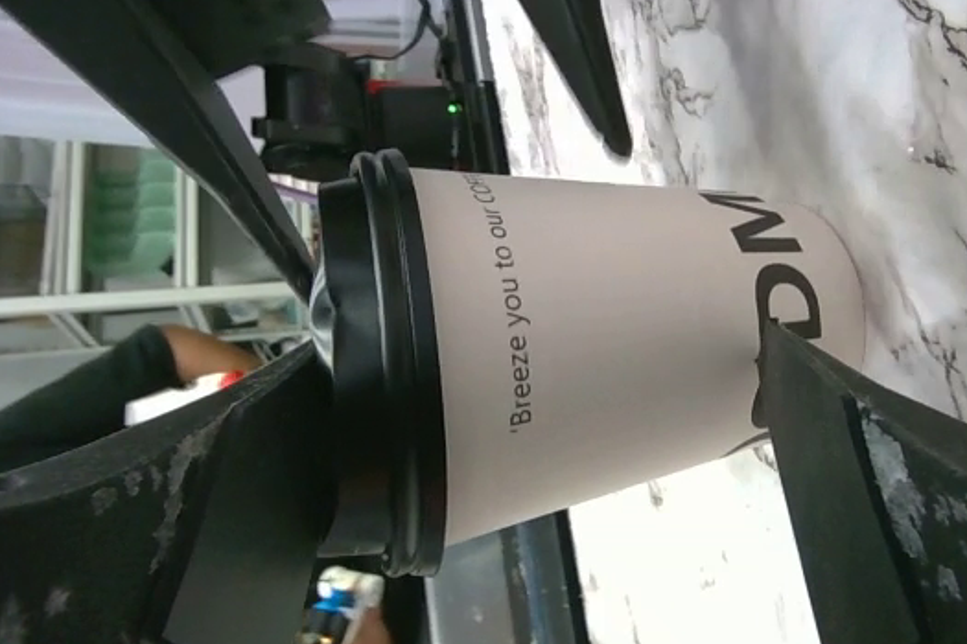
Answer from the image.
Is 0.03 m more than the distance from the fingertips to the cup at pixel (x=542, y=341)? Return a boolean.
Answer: true
